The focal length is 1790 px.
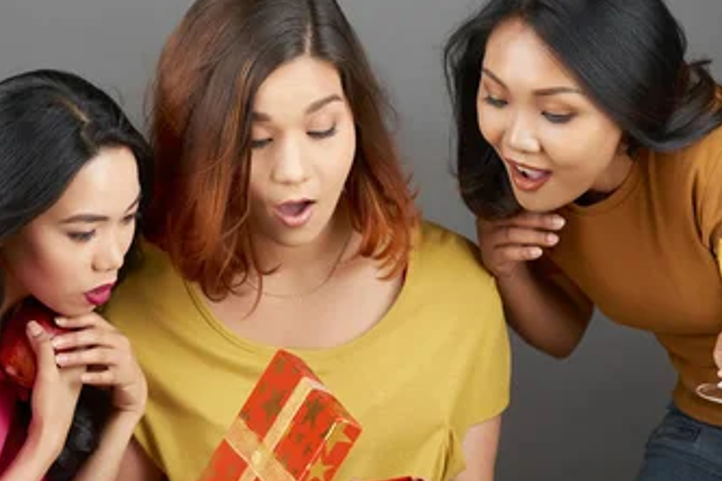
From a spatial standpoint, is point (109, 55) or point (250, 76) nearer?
point (250, 76)

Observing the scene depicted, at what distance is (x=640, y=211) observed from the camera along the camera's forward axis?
274 centimetres

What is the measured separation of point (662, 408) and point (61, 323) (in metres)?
1.82

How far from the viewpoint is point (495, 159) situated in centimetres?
281

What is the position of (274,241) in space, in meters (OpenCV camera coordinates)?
(-0.13, 0.00, 2.74)

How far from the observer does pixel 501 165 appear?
281 centimetres

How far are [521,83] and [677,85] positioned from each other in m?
0.25

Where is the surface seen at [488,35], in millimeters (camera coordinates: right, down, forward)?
(192, -308, 2701)

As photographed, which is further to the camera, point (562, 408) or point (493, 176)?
point (562, 408)

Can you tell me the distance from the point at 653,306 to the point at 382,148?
1.61 feet

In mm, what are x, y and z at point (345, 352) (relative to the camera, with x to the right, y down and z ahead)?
(-23, 168, 2686)

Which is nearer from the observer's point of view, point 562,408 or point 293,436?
point 293,436

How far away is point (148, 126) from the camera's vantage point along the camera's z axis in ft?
9.00

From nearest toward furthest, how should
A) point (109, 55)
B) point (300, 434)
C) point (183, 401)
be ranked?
point (300, 434)
point (183, 401)
point (109, 55)

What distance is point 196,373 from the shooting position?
2.64 m

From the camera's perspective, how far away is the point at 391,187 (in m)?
2.73

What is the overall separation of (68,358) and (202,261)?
0.97 ft

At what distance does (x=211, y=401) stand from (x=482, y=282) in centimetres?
48

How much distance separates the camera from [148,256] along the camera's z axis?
274cm

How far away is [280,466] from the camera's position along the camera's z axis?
2.24 metres

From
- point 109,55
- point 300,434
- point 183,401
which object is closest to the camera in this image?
point 300,434

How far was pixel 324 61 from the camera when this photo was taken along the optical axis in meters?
2.56

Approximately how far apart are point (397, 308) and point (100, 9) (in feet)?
4.02
